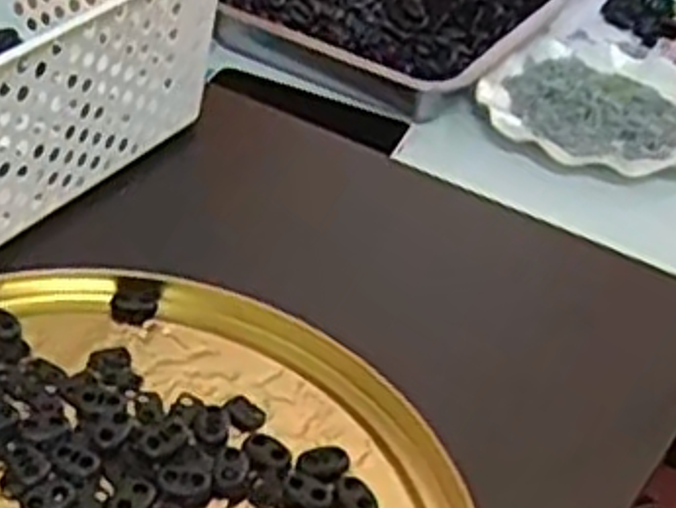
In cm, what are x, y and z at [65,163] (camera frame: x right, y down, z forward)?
(-13.8, -4.6, 57.7)

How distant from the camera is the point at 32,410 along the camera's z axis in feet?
1.527

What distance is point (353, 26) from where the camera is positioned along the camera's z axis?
0.964m

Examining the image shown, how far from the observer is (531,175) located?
34.83 inches

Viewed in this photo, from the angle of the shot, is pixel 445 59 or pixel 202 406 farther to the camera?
pixel 445 59

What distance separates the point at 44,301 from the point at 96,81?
0.404 ft

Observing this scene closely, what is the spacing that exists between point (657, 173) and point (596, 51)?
0.182 m

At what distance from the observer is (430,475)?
1.531ft

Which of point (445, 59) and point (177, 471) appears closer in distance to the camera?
point (177, 471)

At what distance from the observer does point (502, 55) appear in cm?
96.2

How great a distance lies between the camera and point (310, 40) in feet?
3.067

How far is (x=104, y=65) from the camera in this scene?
1.885 ft

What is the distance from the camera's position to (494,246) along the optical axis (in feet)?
2.135

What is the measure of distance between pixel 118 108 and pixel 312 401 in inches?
7.97

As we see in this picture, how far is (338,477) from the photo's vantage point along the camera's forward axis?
1.494 ft

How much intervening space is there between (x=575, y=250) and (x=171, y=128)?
232mm

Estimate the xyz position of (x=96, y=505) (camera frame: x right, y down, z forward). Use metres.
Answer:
(-0.091, 0.096, 0.429)

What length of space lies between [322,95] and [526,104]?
157mm

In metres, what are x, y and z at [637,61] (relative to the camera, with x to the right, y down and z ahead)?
(0.244, -0.157, 1.013)

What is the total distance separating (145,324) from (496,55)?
0.517m
